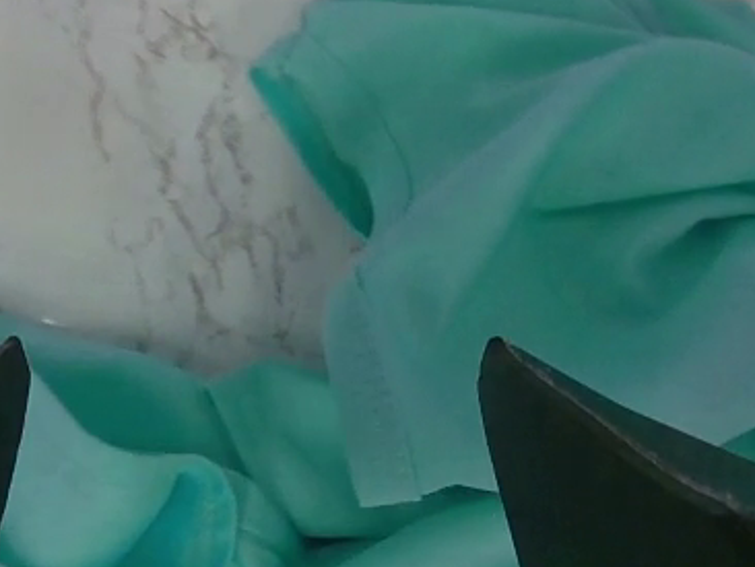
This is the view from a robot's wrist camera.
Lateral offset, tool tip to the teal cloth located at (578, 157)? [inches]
3.6 inches right
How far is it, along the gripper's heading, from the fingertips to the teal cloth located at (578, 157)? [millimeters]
roughly 86 millimeters
